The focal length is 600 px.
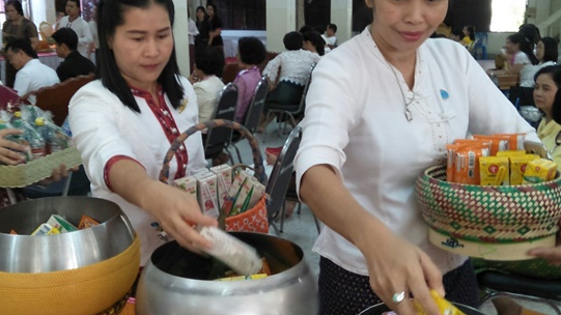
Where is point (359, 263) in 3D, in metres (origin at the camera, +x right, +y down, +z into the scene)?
(0.15, 0.21, 1.18)

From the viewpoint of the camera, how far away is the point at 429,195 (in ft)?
3.42

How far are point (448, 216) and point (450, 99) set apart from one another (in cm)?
25

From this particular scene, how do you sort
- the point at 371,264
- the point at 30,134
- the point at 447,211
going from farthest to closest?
the point at 30,134
the point at 447,211
the point at 371,264

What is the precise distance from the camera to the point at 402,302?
2.13ft

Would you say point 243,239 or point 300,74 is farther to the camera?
point 300,74

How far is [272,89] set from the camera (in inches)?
229

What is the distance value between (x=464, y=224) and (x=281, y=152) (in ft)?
4.41

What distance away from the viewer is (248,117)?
14.1 feet

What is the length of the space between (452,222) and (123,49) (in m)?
0.70

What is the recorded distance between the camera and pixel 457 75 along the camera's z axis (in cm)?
120

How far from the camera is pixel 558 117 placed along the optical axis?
7.83 ft

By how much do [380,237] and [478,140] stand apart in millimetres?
516

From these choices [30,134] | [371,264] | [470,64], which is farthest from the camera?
[30,134]

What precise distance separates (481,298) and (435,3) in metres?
1.44

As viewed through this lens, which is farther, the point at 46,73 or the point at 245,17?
the point at 245,17

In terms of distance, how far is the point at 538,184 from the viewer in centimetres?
102

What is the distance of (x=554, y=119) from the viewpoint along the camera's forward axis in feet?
7.99

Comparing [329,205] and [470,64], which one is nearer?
[329,205]

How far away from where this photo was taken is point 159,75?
1.29 meters

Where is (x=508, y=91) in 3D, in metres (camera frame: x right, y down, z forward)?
(1.87, -0.54, 4.99)

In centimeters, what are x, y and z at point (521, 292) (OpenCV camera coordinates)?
(78, 44, 199)

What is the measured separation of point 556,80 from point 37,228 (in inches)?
107
